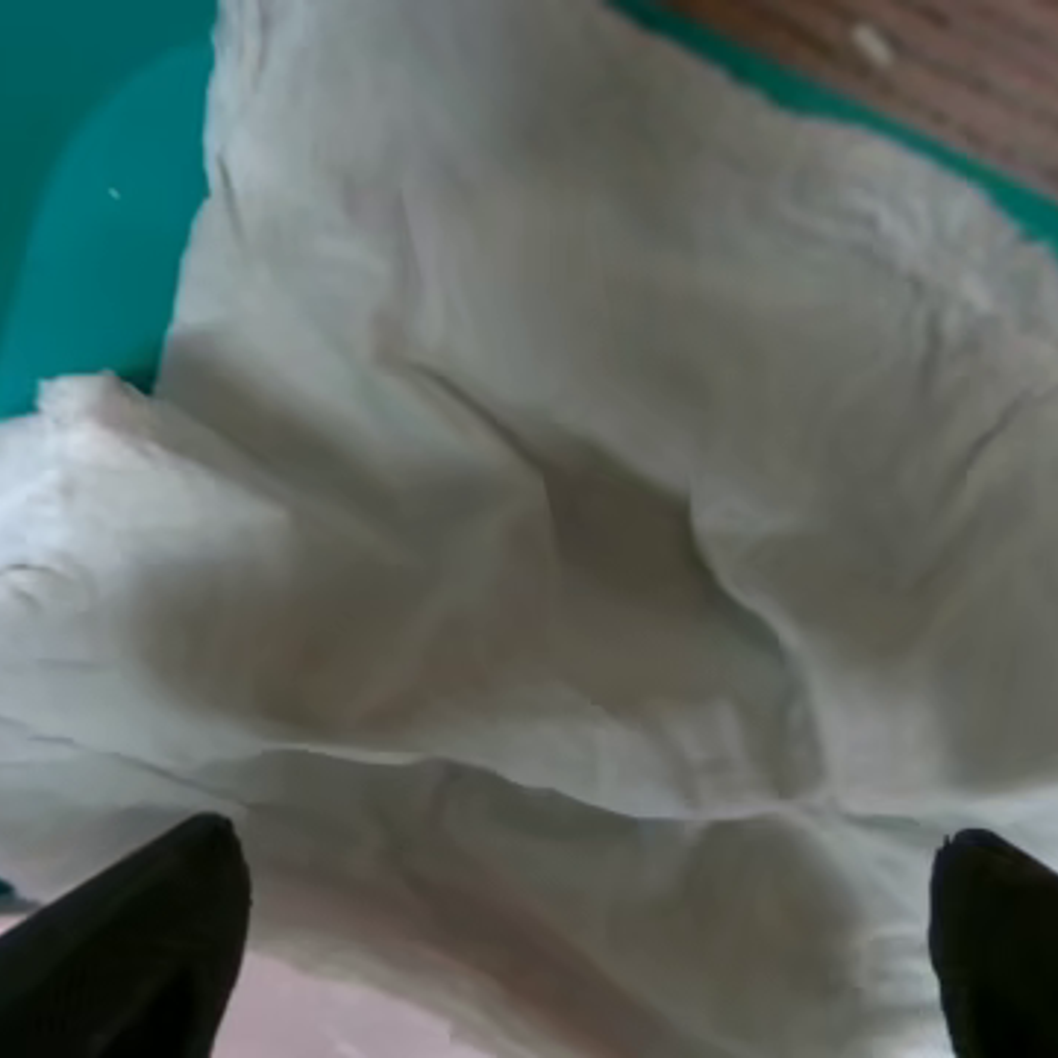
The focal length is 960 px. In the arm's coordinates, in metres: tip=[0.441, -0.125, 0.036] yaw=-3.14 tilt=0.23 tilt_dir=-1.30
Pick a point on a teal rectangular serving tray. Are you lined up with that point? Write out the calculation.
Teal rectangular serving tray: at (19, 180)
Going straight down, the gripper lands at: (595, 783)
Error right in the image ≈ -0.072 m
Error up in the image ≈ 0.069 m
Image right, in the arm's axes = (cos(yaw), sin(yaw)) = (cos(-3.14), sin(-3.14)) = (-1.000, -0.002)
Image up, in the arm's axes = (-sin(yaw), cos(yaw)) = (0.002, -1.000)
Move = error right × image right + error up × image up = -0.072 × (-1.000, -0.002) + 0.069 × (0.002, -1.000) = (0.072, -0.069) m
Goal = tip + move = (0.441, -0.125) + (0.072, -0.069) = (0.513, -0.194) m
Length of the move = √(0.072² + (-0.069)²) = 0.100 m
Lined up (within 0.02 m)? 0.100 ≥ 0.02, so no
